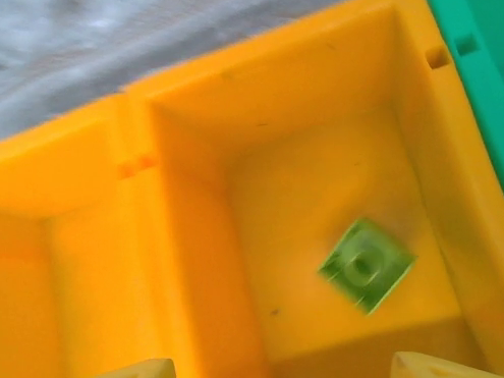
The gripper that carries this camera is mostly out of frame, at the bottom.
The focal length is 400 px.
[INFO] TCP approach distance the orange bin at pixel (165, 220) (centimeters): 6
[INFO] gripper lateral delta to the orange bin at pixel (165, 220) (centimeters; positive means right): -4
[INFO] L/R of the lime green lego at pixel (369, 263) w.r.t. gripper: right
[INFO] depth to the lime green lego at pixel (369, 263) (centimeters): 18
